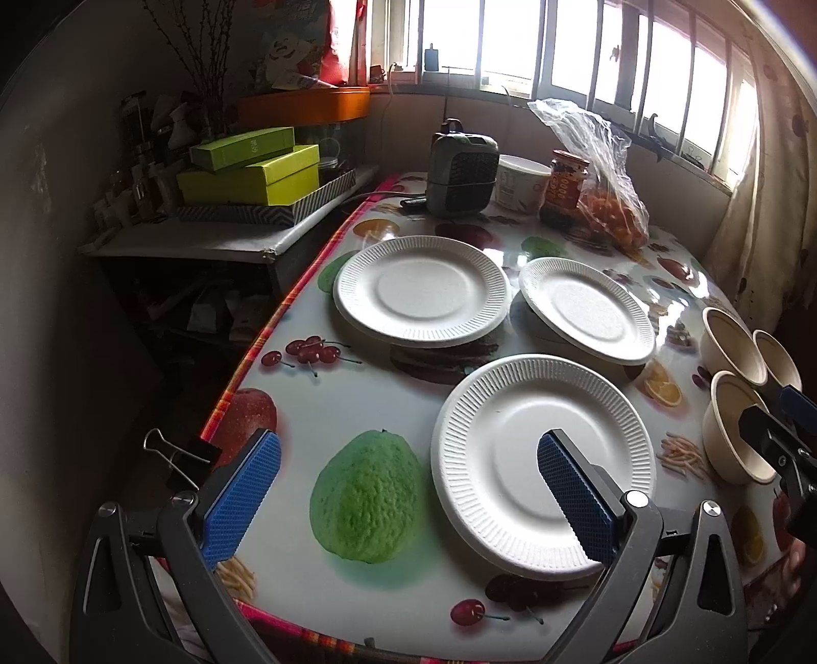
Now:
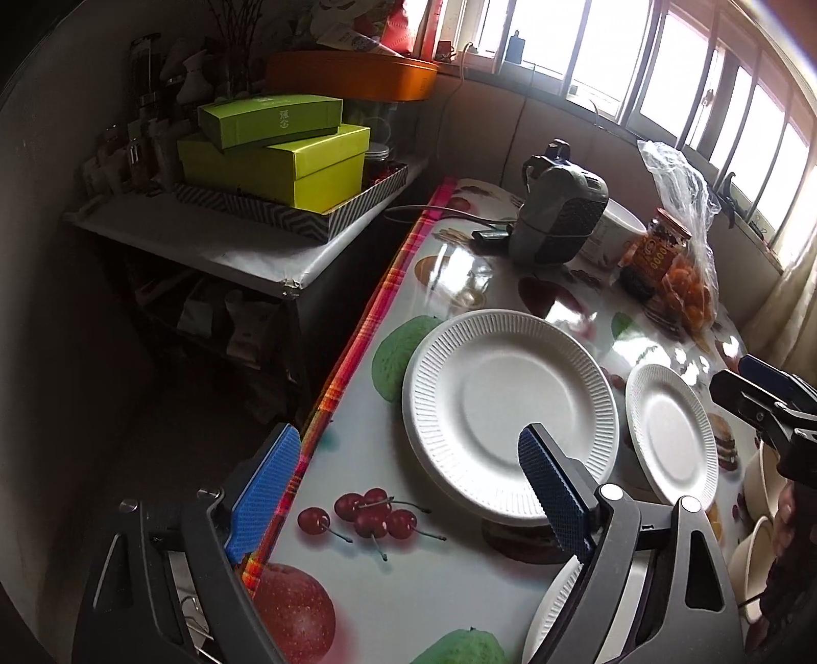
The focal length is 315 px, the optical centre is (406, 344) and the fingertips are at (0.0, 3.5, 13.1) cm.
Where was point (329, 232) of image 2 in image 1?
[294, 218]
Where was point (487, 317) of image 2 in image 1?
[398, 241]
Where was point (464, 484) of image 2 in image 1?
[376, 326]
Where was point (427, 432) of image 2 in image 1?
[349, 302]
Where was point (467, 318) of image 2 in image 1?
[383, 243]
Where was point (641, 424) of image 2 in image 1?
[540, 293]
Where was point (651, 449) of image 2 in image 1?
[558, 313]
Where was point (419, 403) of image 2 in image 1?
[344, 286]
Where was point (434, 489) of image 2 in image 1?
[353, 331]
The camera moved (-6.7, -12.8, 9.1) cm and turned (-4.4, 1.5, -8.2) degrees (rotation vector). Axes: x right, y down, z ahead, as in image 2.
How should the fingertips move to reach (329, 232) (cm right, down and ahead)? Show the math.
Same point in image 1: (294, 218)
Lens distortion: too large to triangulate
Depth by eye ≈ 32.2 cm
Right of the camera ≈ -8.5 cm
Down from the camera ≈ -12.2 cm
From the fingertips = (right, down, depth) − fingertips = (-8.5, -12.2, 32.2) − (0.0, 3.5, 13.1) = (-8.5, -15.7, 19.1) cm
Between the fingers? no
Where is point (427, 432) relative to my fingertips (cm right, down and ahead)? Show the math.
Same point in image 1: (349, 302)
Lens distortion: small
With the camera's turn undone = (349, 302) rotated by (4.4, -1.5, 8.2) degrees = (348, 268)
Parallax in y = 268 − 432 = -164 px
Pixels from centre = 268 − 344 = -76 px
Depth = (focal length × move down − pixels from centre × move ahead) ÷ parallax = (315 × (-12.8) − (-76) × 9.1) ÷ (-164) = (-4032 − (-691.6)) ÷ (-164) = -3340.4 ÷ (-164) = 20.4 cm
Right of the camera ≈ 1.4 cm
Down from the camera ≈ 5.9 cm
From the fingertips = (right, down, depth) − fingertips = (1.4, 5.9, 20.4) − (0.0, 3.5, 13.1) = (1.4, 2.4, 7.3) cm
Between the fingers? no
